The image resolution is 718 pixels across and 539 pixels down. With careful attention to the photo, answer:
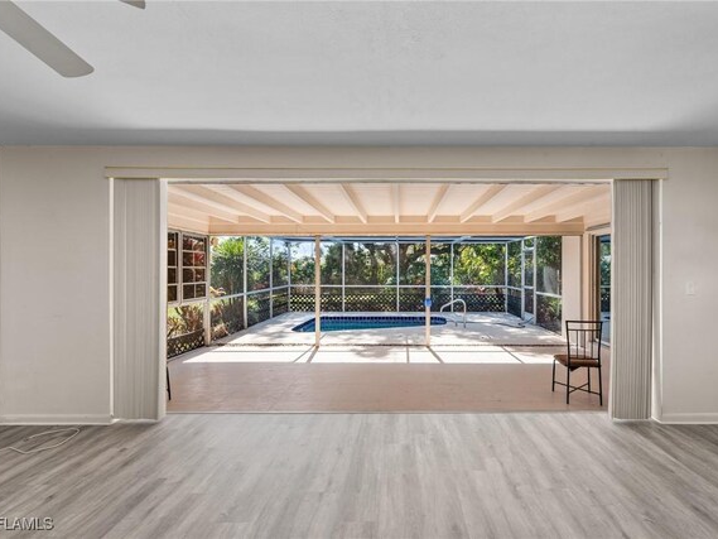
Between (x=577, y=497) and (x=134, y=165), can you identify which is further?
(x=134, y=165)

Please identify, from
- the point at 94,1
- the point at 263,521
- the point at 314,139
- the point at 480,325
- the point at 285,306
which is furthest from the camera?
the point at 285,306

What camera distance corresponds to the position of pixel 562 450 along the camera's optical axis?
2.99m

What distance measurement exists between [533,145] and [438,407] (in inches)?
104

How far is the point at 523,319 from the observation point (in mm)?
10150

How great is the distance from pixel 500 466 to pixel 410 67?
264 cm

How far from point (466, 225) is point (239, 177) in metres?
4.73

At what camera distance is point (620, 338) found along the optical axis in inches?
141

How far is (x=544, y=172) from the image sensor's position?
3596 mm

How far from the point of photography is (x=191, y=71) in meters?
2.26

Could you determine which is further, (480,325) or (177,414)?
(480,325)

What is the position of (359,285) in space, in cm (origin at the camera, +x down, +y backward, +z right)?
(48, -1161, 1)

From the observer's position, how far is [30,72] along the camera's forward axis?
2.31 metres

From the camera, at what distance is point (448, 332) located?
8.63 m

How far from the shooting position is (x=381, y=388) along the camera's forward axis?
15.1ft

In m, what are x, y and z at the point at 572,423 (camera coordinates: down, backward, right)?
(1.38, -3.51, 1.92)

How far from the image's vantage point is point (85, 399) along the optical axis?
365 cm

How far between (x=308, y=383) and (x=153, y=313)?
1.98 meters

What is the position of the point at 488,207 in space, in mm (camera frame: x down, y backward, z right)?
(-958, -6102, 2021)

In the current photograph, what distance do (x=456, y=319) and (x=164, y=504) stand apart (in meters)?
8.65

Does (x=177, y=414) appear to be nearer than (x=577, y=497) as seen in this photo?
No

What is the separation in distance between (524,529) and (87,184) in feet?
14.0

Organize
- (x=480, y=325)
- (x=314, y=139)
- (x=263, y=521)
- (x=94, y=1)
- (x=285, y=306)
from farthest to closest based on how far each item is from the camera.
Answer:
(x=285, y=306), (x=480, y=325), (x=314, y=139), (x=263, y=521), (x=94, y=1)
